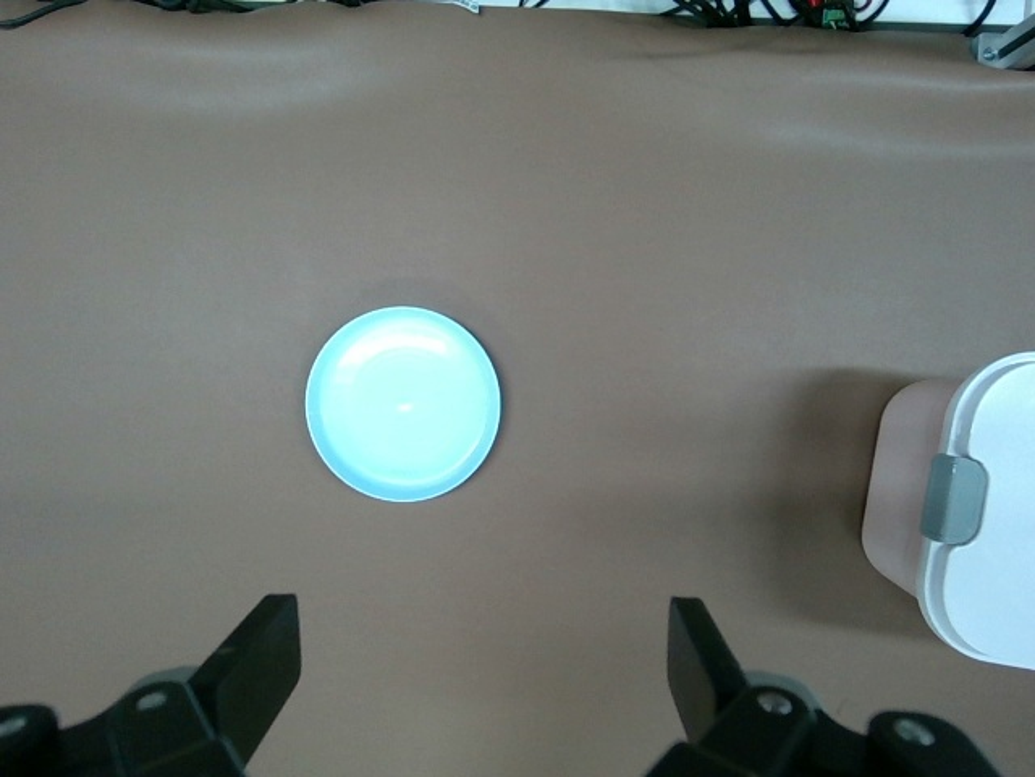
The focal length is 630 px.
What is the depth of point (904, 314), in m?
0.610
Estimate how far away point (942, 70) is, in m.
0.603
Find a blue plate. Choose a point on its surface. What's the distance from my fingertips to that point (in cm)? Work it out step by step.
Where the fingertips would meet: at (483, 632), depth ≈ 16.4 cm
Blue plate: at (405, 387), depth ≈ 60.9 cm
Forward = object depth − fingertip depth = 60.9 − 16.4 = 44.5 cm
Right of the fingertips ≈ -10.4 cm
Down from the fingertips ≈ -7.0 cm
Total distance = √(forward² + right² + down²) = √(44.5² + (-10.4)² + (-7.0)²) = 46.2 cm
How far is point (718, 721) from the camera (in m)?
0.103
